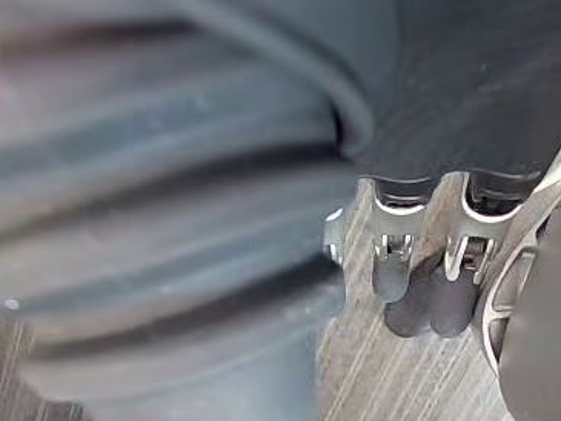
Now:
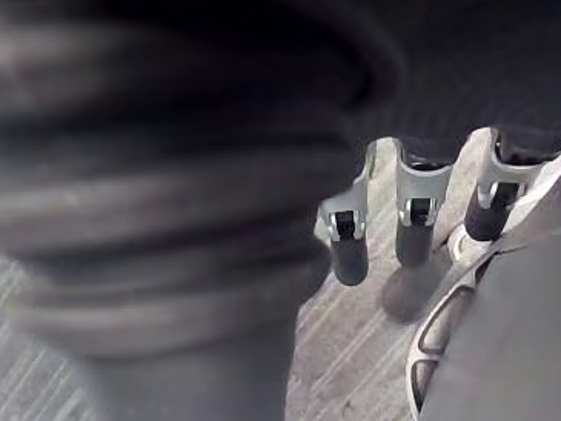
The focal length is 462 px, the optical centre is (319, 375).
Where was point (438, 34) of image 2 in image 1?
on the gripper
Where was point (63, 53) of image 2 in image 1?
on the gripper
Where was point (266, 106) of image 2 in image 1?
on the gripper
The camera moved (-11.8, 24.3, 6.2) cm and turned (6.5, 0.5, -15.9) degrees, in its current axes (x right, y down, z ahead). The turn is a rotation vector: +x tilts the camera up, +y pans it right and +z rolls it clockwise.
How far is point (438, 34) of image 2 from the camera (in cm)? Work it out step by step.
Same point in image 1: it moves with the camera, so can't triangulate
Estimated depth ≈ 5.7 cm
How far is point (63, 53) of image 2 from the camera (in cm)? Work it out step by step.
Same point in image 1: it moves with the camera, so can't triangulate
Estimated depth ≈ 3.7 cm
